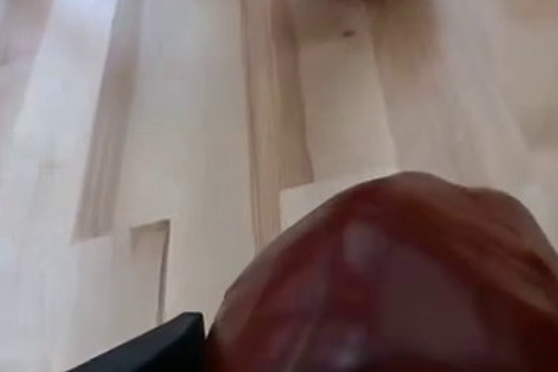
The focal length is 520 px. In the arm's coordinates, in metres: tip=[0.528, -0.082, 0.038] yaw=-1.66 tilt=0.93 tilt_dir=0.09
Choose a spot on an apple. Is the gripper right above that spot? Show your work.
Apple: pixel (398, 353)
Spot straight below the gripper: (393, 334)
Offset right in the picture ≈ 0.004 m
Offset up in the picture ≈ -0.015 m
Picture right, in the arm's axes = (cos(yaw), sin(yaw)) = (cos(-1.66), sin(-1.66)) = (-0.089, -0.996)
Picture up, in the arm's axes = (-sin(yaw), cos(yaw)) = (0.996, -0.089)
Move = offset right × picture right + offset up × picture up = 0.004 × (-0.089, -0.996) + (-0.015) × (0.996, -0.089) = (-0.015, -0.003) m
Goal = tip + move = (0.528, -0.082) + (-0.015, -0.003) = (0.513, -0.085) m
Distance to move = √((-0.015)² + (-0.003)²) = 0.015 m
Lined up (within 0.02 m)? 0.015 < 0.02, so yes
